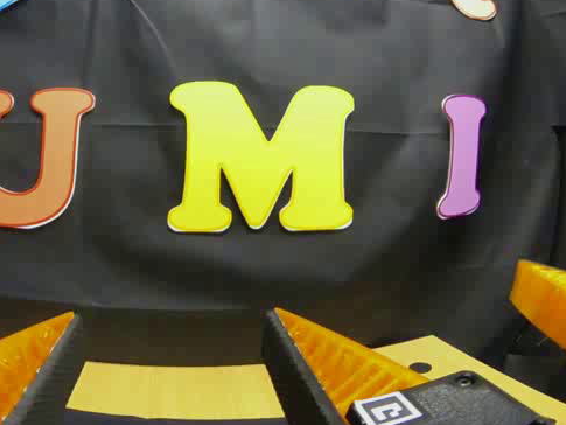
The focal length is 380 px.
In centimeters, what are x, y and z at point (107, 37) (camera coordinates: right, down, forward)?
(-31.4, -37.1, 57.0)

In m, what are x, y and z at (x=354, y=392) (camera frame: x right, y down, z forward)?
(0.024, 0.059, 0.096)

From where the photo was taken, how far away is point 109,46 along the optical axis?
1.882 ft

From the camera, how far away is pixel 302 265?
72.2cm

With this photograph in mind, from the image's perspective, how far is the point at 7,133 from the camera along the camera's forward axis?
537 mm

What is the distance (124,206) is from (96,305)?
0.748 ft

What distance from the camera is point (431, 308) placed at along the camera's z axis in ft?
2.821

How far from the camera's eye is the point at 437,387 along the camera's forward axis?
0.279 feet

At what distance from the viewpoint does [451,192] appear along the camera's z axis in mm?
790

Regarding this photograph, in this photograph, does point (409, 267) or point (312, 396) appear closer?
point (312, 396)

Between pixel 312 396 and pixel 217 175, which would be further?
pixel 217 175

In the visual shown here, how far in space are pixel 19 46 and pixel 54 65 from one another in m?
0.100

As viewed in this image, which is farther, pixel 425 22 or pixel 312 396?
pixel 425 22

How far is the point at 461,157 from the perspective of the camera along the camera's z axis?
793mm

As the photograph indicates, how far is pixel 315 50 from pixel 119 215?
0.526 m

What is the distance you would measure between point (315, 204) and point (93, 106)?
0.462 meters

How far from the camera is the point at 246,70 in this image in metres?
0.645

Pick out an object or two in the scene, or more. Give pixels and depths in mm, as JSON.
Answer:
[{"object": "yellowish wooden table", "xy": [186, 390], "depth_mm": 637}]
